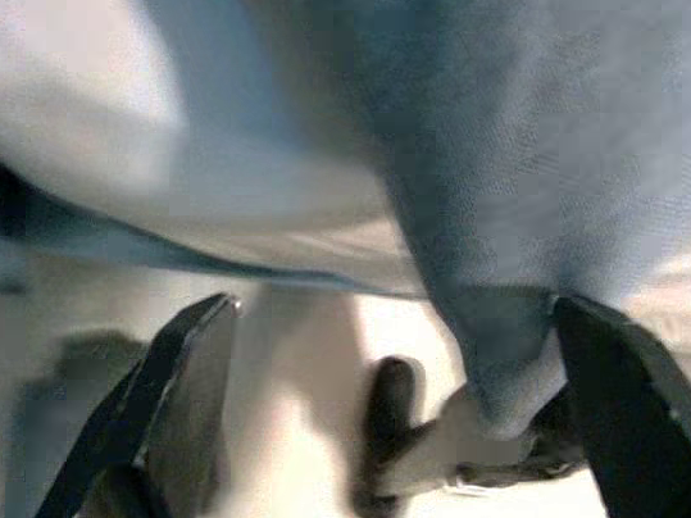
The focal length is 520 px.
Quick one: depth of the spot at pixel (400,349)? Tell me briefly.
Estimated at 65.3cm.
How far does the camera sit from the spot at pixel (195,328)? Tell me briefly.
8.8cm.
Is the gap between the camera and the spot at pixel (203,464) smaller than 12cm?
Yes.
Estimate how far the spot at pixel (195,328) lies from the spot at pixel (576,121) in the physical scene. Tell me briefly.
Just about 7.3cm.
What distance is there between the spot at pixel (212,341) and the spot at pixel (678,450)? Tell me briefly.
Roughly 7.4cm.
